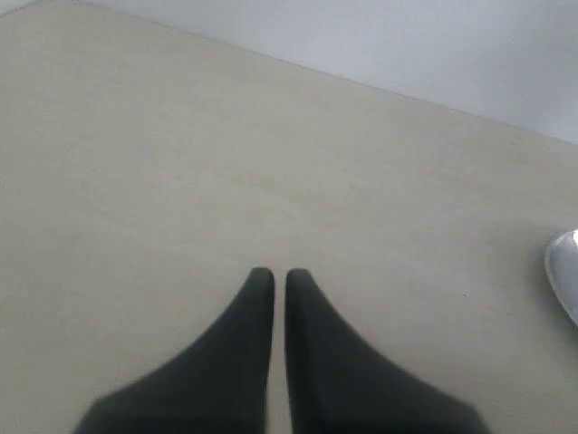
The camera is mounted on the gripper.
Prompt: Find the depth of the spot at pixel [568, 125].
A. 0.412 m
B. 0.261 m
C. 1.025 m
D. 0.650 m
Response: D

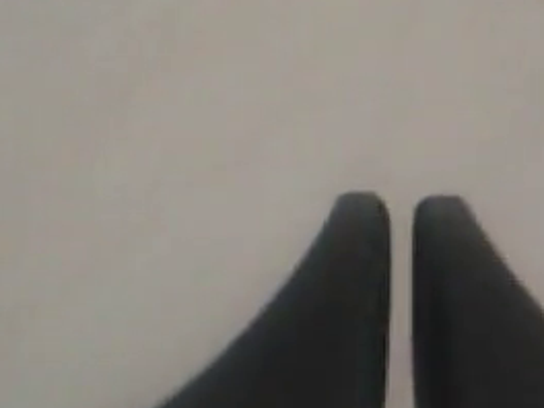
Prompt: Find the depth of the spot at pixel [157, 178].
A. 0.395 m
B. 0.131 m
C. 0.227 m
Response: C

